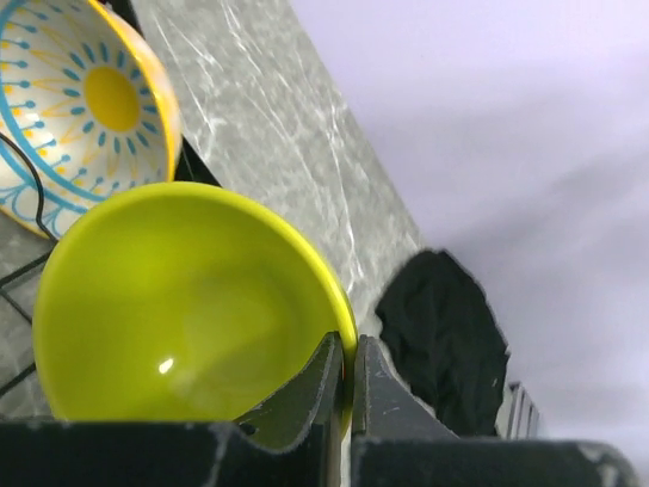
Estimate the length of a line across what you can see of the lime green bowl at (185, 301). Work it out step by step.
Physical size ≈ 9.3 cm
Edge pixels: (37, 301), (347, 301)
Size in the image = 347 − 37 = 310 px
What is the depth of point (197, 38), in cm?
40.2
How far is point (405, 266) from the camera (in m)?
0.554
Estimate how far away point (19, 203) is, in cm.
23.4
